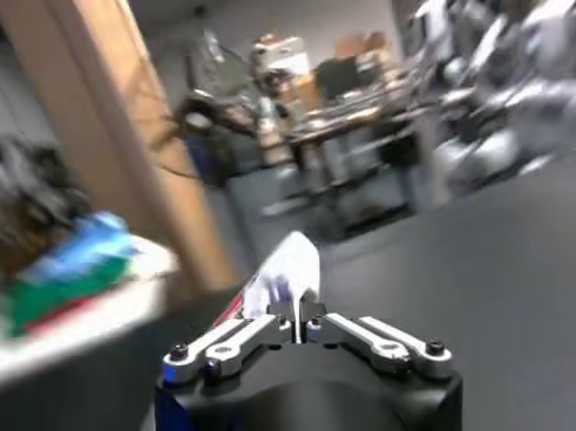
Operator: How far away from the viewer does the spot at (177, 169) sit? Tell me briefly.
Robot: Along the camera's viewing axis, the spot at (177, 169) is 1.64 meters out.
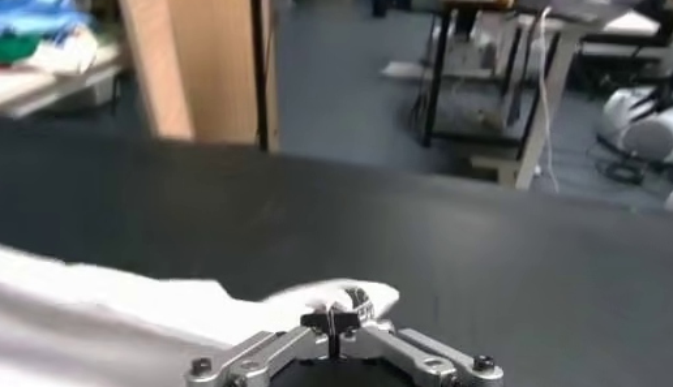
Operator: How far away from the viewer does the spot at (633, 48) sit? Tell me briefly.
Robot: Along the camera's viewing axis, the spot at (633, 48) is 3.32 meters out.
